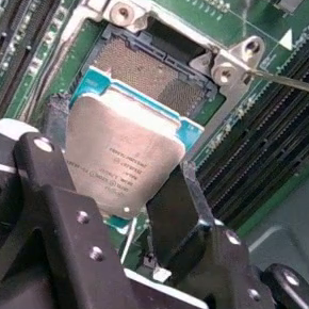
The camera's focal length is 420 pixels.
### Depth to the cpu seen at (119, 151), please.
Around 14.6 cm.

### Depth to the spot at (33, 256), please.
Around 8.4 cm.

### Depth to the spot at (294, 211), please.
Around 20.7 cm.

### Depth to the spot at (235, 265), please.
Around 10.7 cm.

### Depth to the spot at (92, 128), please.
Around 14.0 cm.

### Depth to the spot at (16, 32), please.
Around 15.2 cm.

